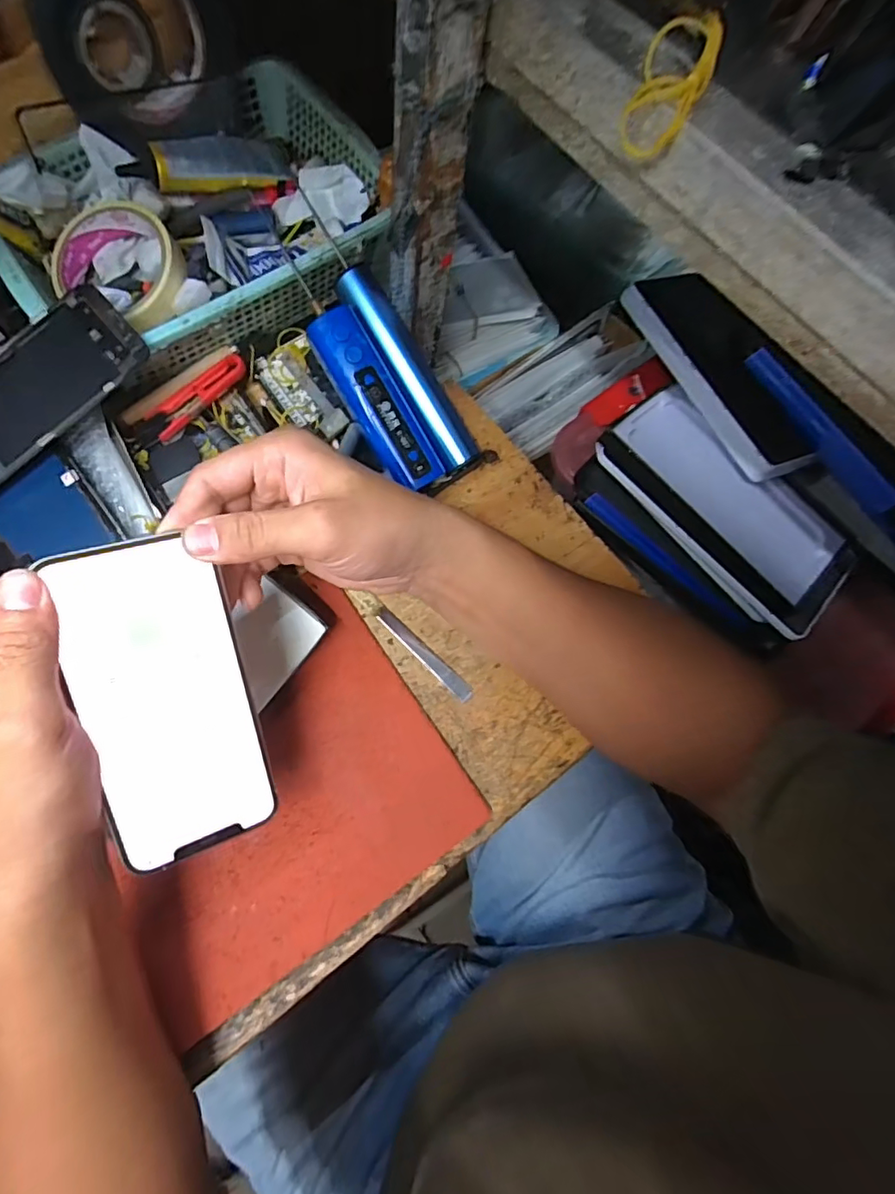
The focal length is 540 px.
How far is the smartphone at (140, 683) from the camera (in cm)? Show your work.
Edge pixels: (118, 542), (203, 848)
Actual size parallel to the image plane ~ 15.3 cm
Size in pixels = sqrt((203 - 118)**2 + (848 - 542)**2) = 318 px
Depth = focal length * actual size / size in pixels = 540 * 15.3 / 318 = 26.0 cm
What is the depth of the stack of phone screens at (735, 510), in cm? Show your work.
Edge pixels: (627, 413), (826, 606)
Actual size parallel to the image plane ~ 20.0 cm
Size in pixels = sqrt((826 - 627)**2 + (606 - 413)**2) = 277 px
Depth = focal length * actual size / size in pixels = 540 * 20.0 / 277 = 39.0 cm
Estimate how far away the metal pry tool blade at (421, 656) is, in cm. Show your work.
Edge pixels: (377, 608), (470, 699)
Actual size parallel to the image plane ~ 9.0 cm
Size in pixels = sqrt((470 - 377)**2 + (699 - 608)**2) = 130 px
Depth = focal length * actual size / size in pixels = 540 * 9.0 / 130 = 37.4 cm
